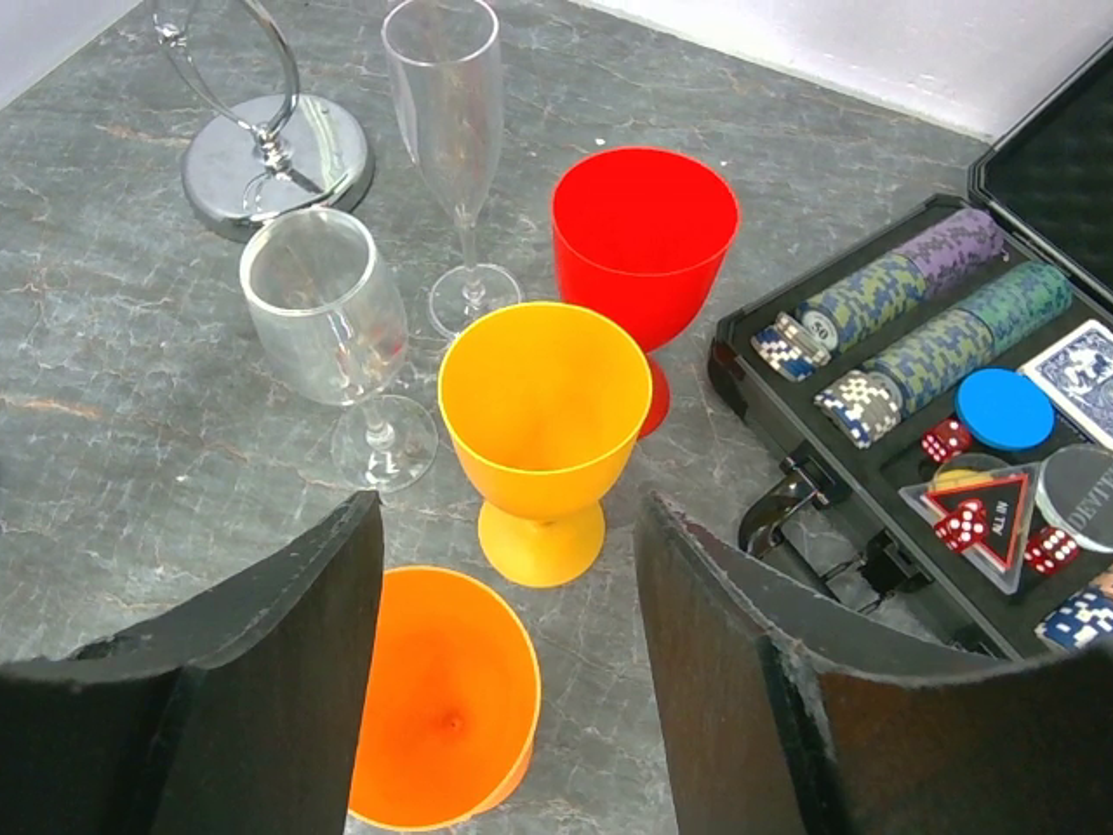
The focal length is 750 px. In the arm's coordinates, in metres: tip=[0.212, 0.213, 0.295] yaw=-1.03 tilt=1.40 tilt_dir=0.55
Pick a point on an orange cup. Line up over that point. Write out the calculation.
Orange cup: at (451, 714)
Going straight down, the gripper lands at: (524, 645)
Gap right in the image ~ -0.036 m
Gap up in the image ~ -0.008 m
Image right, in the arm's axes = (cos(yaw), sin(yaw)) = (cos(-1.03), sin(-1.03)) = (0.515, -0.857)
Image up, in the arm's axes = (-sin(yaw), cos(yaw)) = (0.857, 0.515)
Move = gap right * image right + gap up * image up = -0.036 * (0.515, -0.857) + (-0.008) * (0.857, 0.515) = (-0.025, 0.027) m
Goal = tip + move = (0.212, 0.213) + (-0.025, 0.027) = (0.187, 0.240) m
Length of the move = sqrt((-0.025)**2 + 0.027**2) = 0.037 m
Lined up before moving (within 0.02 m)? 0.037 >= 0.02, so no
